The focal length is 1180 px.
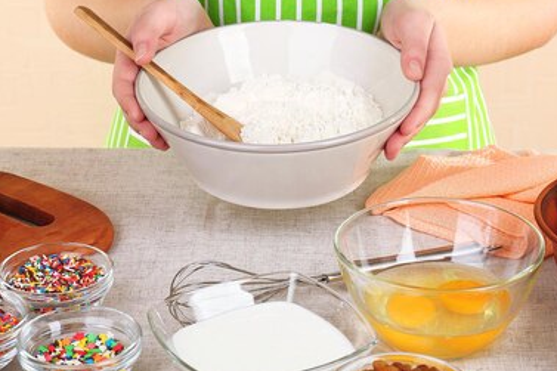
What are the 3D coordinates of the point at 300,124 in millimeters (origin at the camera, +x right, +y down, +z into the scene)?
(25, -67, 1314)

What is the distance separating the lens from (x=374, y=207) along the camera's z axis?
117 centimetres

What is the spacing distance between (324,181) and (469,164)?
238 millimetres

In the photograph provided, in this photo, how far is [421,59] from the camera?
1320 mm

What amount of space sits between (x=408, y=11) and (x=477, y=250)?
16.6 inches

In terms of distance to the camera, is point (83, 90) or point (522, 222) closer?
point (522, 222)

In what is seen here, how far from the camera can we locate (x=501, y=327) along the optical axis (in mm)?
1051

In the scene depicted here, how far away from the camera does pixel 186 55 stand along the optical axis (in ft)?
4.75

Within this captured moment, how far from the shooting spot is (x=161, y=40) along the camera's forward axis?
4.80 feet

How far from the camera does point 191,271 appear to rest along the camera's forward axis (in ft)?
3.81

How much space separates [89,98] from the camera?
296 cm

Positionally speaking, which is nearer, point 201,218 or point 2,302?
point 2,302

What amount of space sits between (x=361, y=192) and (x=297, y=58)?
0.21 m

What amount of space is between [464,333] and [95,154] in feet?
2.01

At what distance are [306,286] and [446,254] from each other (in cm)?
15

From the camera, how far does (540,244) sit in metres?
1.09

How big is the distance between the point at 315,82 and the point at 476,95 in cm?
42

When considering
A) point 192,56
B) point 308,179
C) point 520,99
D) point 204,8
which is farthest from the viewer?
point 520,99

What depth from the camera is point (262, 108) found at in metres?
1.36

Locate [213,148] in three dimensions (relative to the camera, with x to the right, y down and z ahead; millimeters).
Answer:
(-66, -37, 1198)

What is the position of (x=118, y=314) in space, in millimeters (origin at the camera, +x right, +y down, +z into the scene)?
(-143, 115, 1062)

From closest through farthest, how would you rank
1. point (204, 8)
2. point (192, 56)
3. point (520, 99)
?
point (192, 56) < point (204, 8) < point (520, 99)
